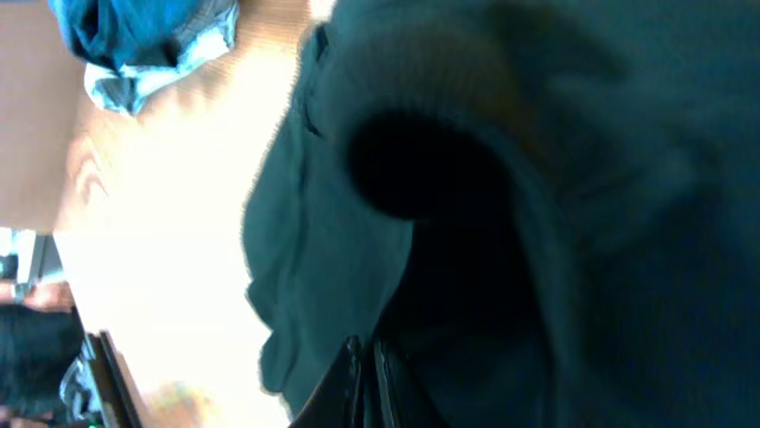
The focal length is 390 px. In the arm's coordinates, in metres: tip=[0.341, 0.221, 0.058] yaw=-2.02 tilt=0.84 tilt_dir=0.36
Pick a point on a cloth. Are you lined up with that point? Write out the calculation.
Cloth: pixel (634, 356)
Where the gripper would land, going straight down: (431, 337)
Gap right in the image ≈ 0.047 m
Gap up in the image ≈ -0.005 m
Image right, in the arm's axes = (cos(yaw), sin(yaw)) = (cos(-2.02), sin(-2.02)) = (-0.434, -0.901)
Image up, in the arm's axes = (-sin(yaw), cos(yaw)) = (0.901, -0.434)
Move = gap right × image right + gap up × image up = 0.047 × (-0.434, -0.901) + (-0.005) × (0.901, -0.434) = (-0.025, -0.040) m
New position = tip + move = (0.341, 0.221) + (-0.025, -0.040) = (0.316, 0.181) m
Length of the move = √((-0.025)² + (-0.040)²) = 0.047 m
Lined up (within 0.02 m)? 0.047 ≥ 0.02, so no
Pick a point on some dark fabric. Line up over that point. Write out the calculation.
Dark fabric: pixel (116, 31)
Where the gripper would land, going straight down: (431, 337)
Gap right in the image ≈ -0.260 m
Gap up in the image ≈ 0.192 m
Image right, in the arm's axes = (cos(yaw), sin(yaw)) = (cos(-2.02), sin(-2.02)) = (-0.434, -0.901)
Image up, in the arm's axes = (-sin(yaw), cos(yaw)) = (0.901, -0.434)
Move = gap right × image right + gap up × image up = -0.260 × (-0.434, -0.901) + 0.192 × (0.901, -0.434) = (0.286, 0.151) m
New position = tip + move = (0.341, 0.221) + (0.286, 0.151) = (0.627, 0.372) m
Length of the move = √(0.286² + 0.151²) = 0.323 m
Lined up before the move (within 0.02 m)? 0.323 ≥ 0.02, so no
